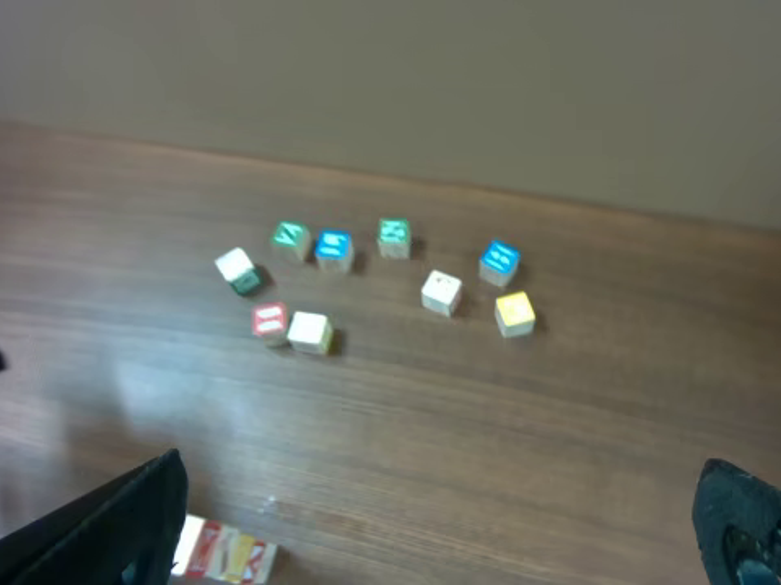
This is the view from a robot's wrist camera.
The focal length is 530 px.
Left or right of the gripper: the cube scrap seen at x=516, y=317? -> right
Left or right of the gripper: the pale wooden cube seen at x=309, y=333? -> left
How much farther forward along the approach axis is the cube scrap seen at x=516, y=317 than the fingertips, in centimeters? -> 37.4 centimeters
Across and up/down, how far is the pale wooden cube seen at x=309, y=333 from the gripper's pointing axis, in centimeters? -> 12.6 centimeters to the left; 17.3 centimeters down
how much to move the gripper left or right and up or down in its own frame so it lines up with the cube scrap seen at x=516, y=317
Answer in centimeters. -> 6.9 centimeters to the right; 15.9 centimeters down
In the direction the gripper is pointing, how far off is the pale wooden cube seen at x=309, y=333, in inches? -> 14.4 inches
